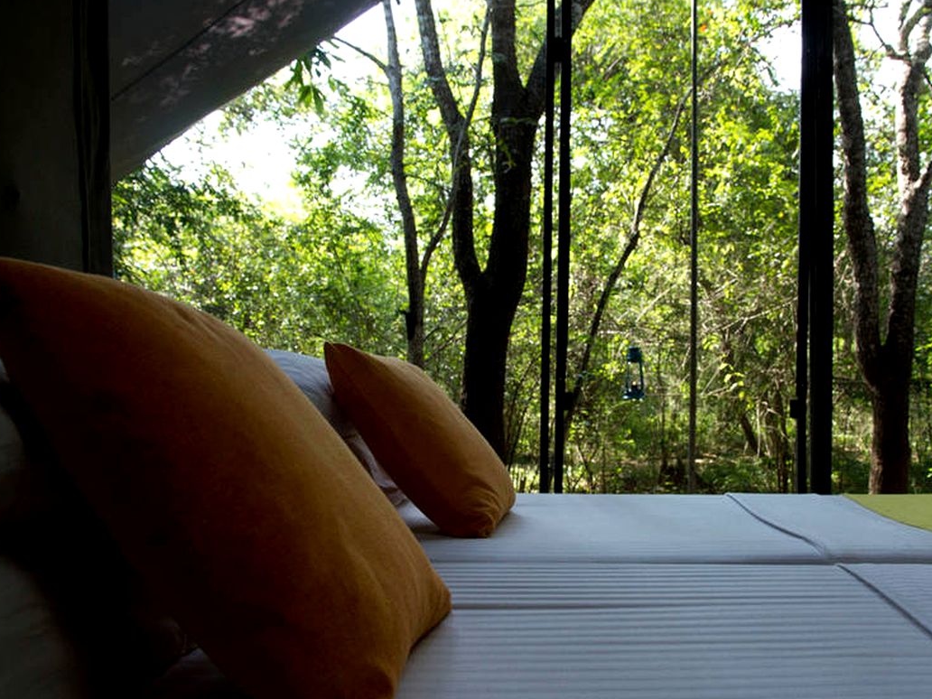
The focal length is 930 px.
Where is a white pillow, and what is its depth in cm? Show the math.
Location: (334, 414)
Opposite edges: (285, 349), (402, 503)
Size in pixels = √((402 - 285)² + (503 - 349)²) = 193 px
Real size ≈ 29.3 cm
Depth = focal length × real size / size in pixels = 930 × 29.3 / 193 = 141.2 cm
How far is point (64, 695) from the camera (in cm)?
81.6
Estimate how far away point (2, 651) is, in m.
0.778
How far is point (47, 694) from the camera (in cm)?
80.4
